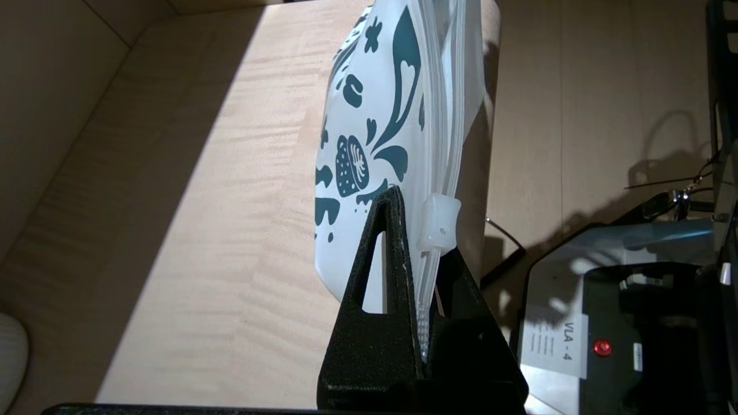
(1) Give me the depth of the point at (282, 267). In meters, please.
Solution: 0.232 meters
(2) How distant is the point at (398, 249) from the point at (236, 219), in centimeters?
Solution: 18.9 centimeters
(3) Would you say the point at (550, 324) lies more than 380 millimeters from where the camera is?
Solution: yep
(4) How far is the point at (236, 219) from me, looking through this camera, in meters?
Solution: 0.257 meters
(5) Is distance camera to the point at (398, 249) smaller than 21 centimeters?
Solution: yep
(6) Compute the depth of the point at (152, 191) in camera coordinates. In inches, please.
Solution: 11.4 inches
